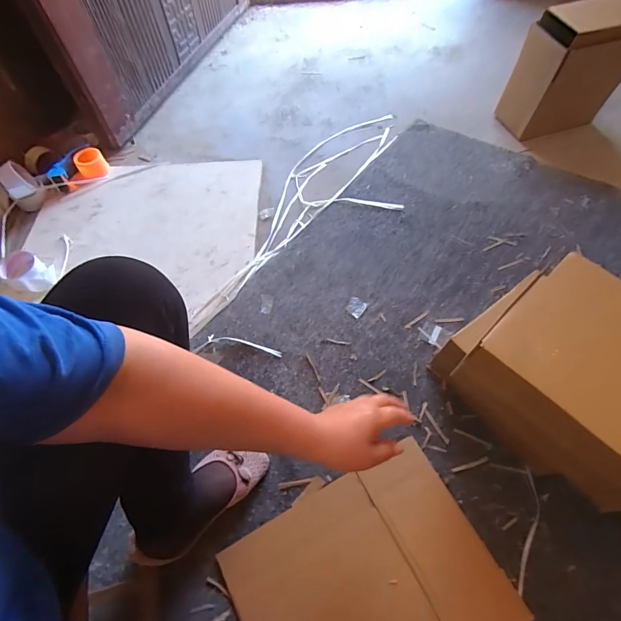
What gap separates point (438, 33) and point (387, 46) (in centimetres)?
21.1

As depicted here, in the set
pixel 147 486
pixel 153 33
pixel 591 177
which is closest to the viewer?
pixel 147 486

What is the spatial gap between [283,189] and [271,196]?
0.142ft

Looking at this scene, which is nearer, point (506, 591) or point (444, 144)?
point (506, 591)

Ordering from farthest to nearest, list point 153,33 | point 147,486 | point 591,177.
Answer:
point 153,33 > point 591,177 > point 147,486

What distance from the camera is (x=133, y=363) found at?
29.1 cm

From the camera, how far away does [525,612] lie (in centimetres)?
54.7

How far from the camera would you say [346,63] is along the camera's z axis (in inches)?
51.83

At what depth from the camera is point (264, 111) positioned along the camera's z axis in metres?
1.20

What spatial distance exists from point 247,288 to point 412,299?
1.245ft

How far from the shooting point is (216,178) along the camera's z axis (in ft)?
3.40

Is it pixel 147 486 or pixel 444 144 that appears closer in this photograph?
pixel 147 486

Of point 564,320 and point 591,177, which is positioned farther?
point 591,177

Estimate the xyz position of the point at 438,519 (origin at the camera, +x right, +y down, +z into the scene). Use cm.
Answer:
(20.8, 34.0, 59.8)

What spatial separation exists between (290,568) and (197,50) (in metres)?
1.58

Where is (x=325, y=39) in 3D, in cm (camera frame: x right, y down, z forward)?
(5.6, -101.4, 137.8)

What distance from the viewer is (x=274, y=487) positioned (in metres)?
0.65

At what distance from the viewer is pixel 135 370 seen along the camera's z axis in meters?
0.29

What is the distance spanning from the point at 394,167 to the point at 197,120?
0.67 metres

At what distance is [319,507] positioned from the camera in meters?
0.63

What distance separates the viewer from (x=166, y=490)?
52.1 cm

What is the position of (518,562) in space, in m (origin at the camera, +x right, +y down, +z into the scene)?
(0.329, 0.398, 0.582)

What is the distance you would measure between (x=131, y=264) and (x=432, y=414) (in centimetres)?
58.3
